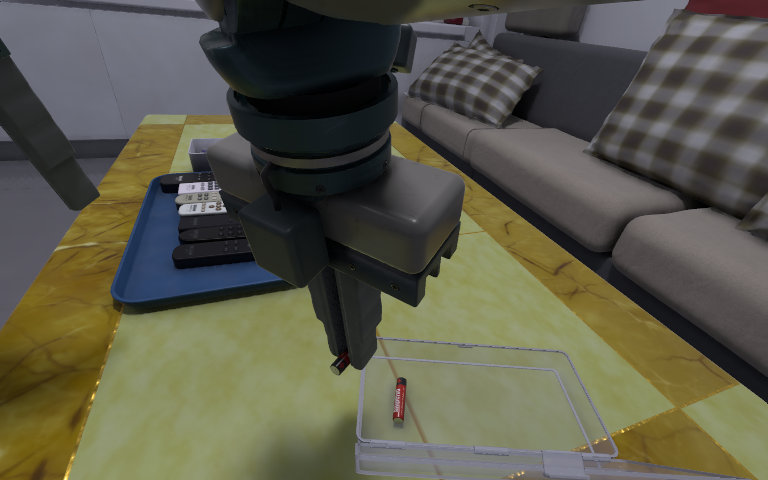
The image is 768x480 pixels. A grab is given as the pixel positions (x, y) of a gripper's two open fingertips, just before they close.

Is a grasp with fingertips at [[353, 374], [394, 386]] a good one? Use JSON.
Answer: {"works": false, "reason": "finger_hits_object"}

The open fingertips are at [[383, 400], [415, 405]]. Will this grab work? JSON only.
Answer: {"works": true}

